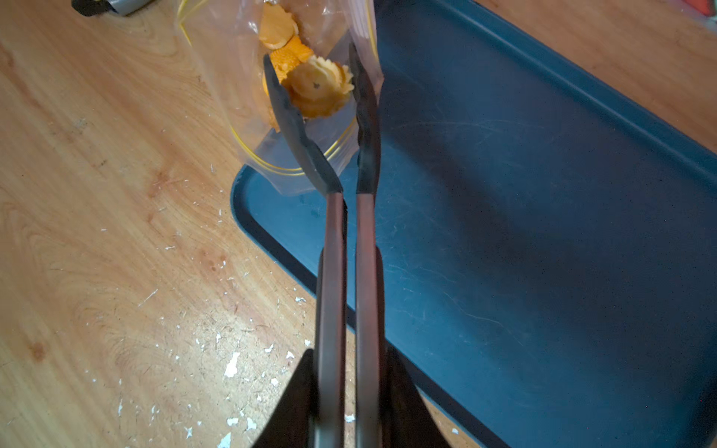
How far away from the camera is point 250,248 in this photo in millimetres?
220

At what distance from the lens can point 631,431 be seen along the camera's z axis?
183mm

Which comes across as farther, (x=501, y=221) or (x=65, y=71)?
(x=65, y=71)

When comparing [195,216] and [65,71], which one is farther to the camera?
[65,71]

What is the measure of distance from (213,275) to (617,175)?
1.138ft

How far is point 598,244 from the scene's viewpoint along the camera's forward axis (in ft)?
0.653

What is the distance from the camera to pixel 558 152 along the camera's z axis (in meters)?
0.209

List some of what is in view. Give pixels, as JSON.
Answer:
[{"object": "round yellow cookie", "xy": [317, 87]}]

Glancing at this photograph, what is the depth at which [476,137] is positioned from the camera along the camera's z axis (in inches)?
8.44

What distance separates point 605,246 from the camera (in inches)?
7.83

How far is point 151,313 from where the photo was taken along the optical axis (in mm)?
217

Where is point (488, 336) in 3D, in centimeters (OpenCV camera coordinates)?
(10.8, 8.6, 19.5)

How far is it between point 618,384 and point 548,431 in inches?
2.42

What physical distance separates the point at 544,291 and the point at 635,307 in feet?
0.222

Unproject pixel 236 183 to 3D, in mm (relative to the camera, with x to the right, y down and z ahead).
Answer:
(-98, -28, 214)

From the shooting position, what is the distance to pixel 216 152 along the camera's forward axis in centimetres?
23.2

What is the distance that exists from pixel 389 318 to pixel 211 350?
151 mm

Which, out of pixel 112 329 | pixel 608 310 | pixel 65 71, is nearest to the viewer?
pixel 608 310
